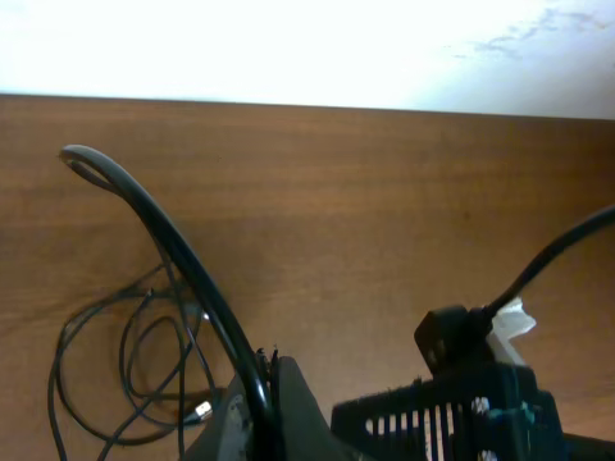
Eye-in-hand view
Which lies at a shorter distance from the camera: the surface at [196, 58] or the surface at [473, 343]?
The surface at [473, 343].
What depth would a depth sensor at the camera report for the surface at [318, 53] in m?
0.460 m.
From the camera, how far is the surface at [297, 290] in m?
0.467 m.
